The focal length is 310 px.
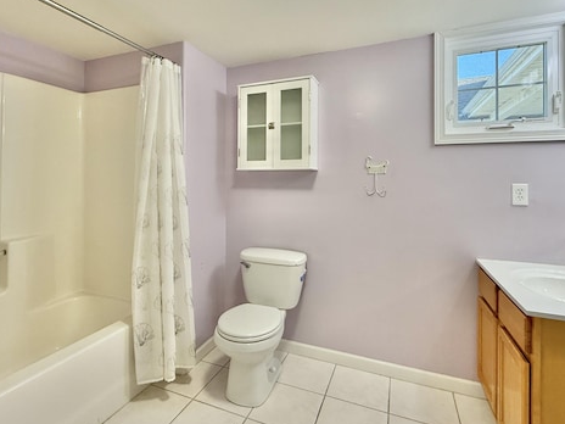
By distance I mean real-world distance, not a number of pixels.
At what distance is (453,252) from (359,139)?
0.87 m

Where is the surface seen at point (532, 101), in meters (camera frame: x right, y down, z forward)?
(1.38, -0.63, 1.77)

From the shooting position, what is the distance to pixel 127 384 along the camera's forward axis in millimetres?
1704

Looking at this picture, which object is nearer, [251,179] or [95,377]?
[95,377]

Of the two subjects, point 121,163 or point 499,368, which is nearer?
point 499,368

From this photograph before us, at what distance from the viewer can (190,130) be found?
196cm

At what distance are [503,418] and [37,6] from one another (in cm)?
302

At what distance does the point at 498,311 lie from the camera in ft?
5.15

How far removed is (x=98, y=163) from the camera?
6.93ft

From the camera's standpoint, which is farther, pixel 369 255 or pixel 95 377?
pixel 369 255

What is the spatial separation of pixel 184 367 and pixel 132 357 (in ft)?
1.01

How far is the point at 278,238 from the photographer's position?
7.34 feet

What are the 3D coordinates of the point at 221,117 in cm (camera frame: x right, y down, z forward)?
(-48, -73, 226)

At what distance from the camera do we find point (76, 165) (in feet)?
6.91

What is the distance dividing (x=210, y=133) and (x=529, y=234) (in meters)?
2.01

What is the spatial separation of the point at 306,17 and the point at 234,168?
114cm

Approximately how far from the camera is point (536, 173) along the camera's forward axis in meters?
1.74

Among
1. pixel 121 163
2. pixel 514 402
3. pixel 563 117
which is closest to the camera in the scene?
pixel 514 402

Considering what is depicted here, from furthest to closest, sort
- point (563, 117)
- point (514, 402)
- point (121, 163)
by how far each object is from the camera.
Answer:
1. point (121, 163)
2. point (563, 117)
3. point (514, 402)

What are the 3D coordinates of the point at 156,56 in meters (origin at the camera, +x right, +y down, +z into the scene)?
(-0.74, -0.91, 1.66)

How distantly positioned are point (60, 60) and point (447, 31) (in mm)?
2558

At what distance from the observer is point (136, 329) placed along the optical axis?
5.55 feet

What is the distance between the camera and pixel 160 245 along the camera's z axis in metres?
1.72
